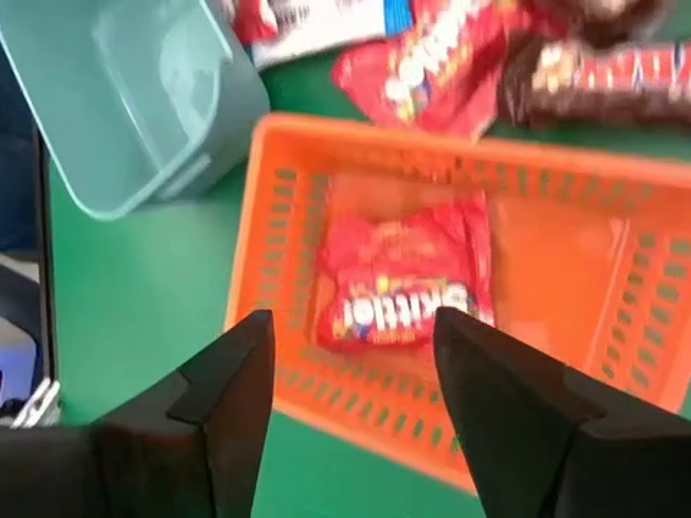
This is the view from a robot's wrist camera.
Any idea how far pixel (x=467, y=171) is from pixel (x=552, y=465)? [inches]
5.1 inches.
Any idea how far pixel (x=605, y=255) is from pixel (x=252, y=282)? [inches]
5.5 inches.
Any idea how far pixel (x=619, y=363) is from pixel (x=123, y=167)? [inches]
10.0 inches.
